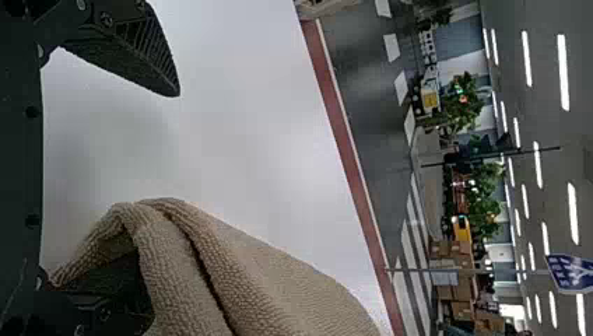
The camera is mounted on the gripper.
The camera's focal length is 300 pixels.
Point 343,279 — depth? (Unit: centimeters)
47.0 cm.
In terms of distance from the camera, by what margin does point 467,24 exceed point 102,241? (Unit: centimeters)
880.8 cm.
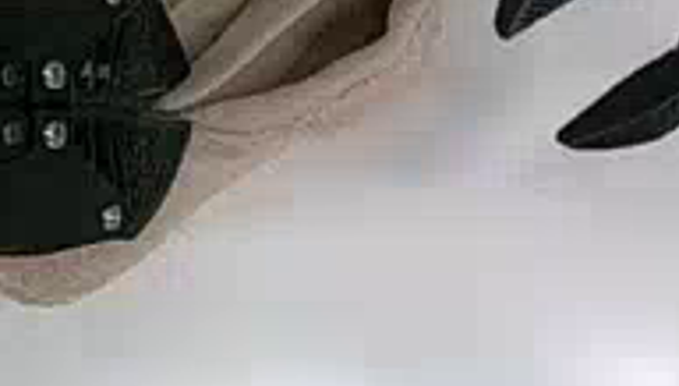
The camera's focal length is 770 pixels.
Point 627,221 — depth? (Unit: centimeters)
54.6 cm.
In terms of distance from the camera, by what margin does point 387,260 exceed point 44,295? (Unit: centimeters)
12.1 cm.
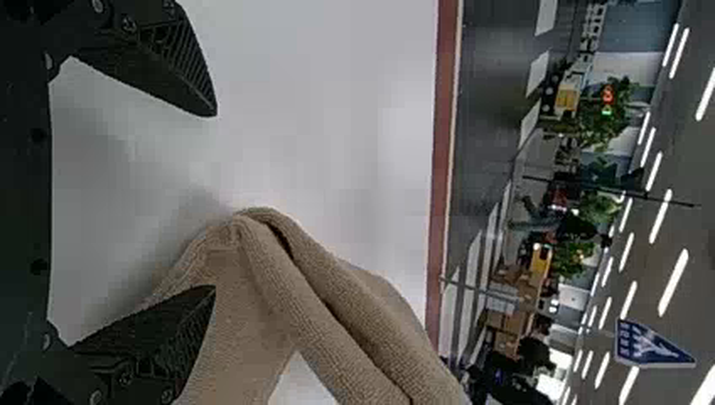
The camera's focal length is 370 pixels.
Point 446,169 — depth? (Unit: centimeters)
323.9 cm.
